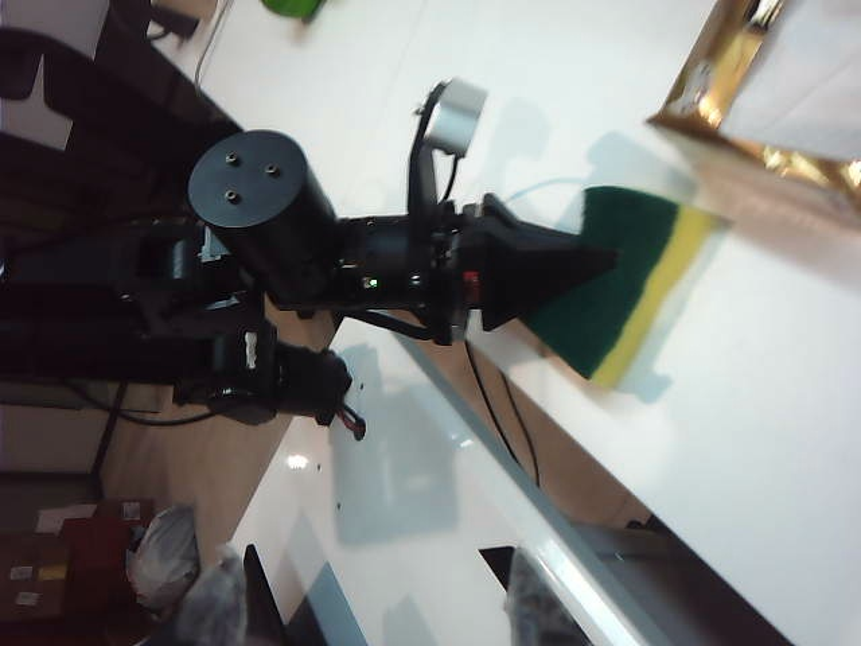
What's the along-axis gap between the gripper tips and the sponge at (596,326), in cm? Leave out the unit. 23.5
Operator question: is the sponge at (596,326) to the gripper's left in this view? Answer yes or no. No
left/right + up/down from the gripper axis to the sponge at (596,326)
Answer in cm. right by 9.4, down by 10.3
